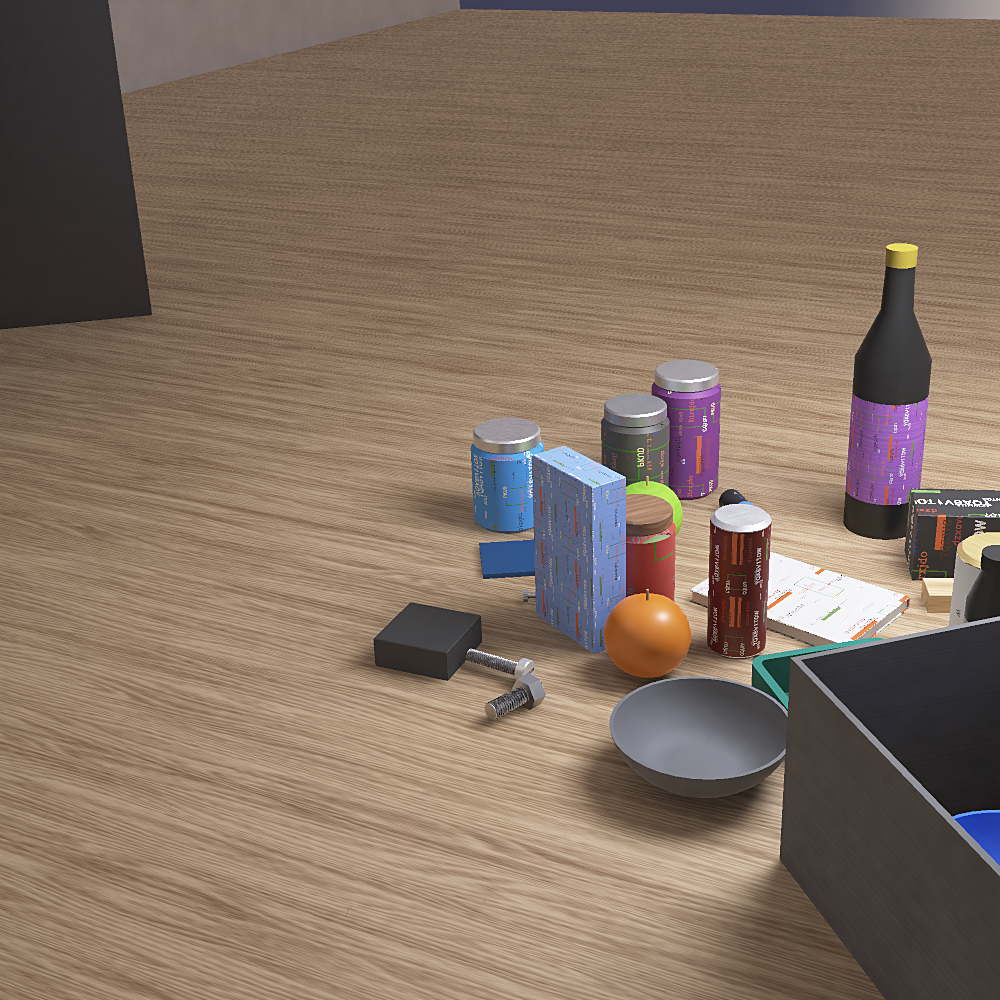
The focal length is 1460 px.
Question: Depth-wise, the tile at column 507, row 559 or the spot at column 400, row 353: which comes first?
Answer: tile at column 507, row 559

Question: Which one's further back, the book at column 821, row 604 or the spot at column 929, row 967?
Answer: book at column 821, row 604

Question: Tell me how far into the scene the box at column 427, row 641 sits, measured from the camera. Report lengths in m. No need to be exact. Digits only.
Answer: 1.3

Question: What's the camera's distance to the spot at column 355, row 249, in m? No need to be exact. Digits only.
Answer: 2.7

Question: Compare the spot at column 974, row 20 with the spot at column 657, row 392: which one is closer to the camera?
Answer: spot at column 657, row 392

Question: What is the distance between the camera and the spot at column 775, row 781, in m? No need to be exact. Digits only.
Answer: 1.1

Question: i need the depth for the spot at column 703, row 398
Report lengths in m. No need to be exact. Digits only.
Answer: 1.6

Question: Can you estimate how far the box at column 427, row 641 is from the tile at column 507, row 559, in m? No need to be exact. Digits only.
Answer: 0.2

